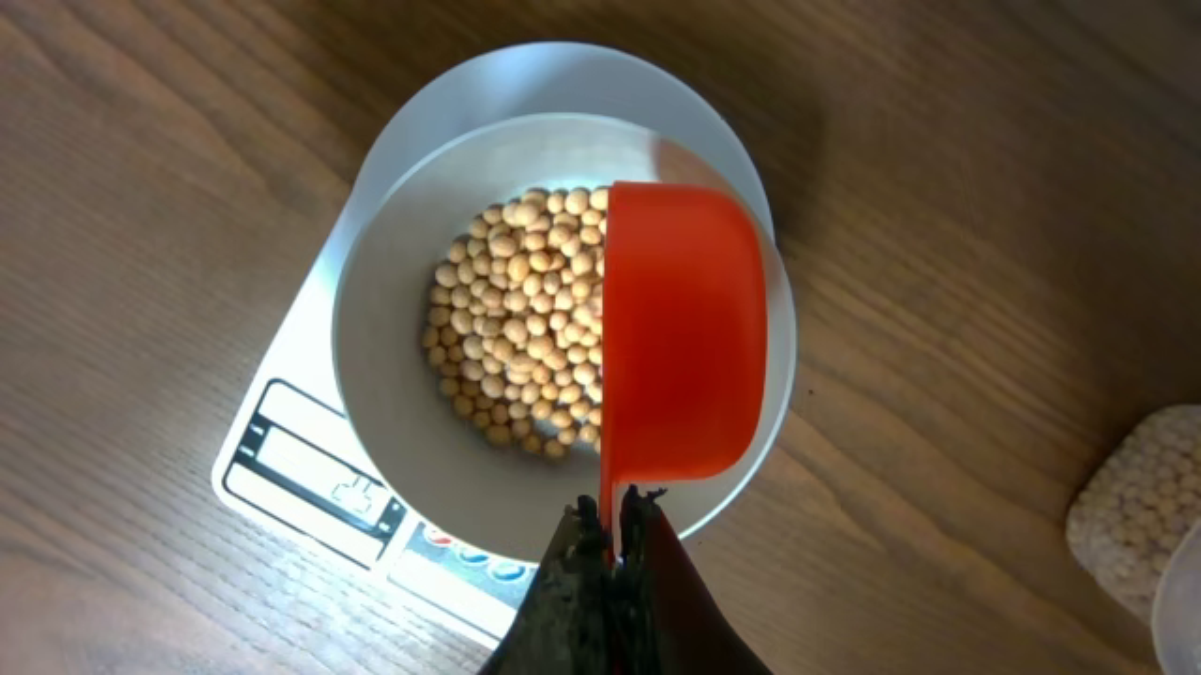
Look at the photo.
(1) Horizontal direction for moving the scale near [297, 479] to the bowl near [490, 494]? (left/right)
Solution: Right
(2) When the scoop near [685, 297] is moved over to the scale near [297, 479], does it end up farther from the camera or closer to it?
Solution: Farther
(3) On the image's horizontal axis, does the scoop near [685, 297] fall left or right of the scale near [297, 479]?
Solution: Right
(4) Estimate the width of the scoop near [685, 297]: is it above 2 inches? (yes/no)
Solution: No
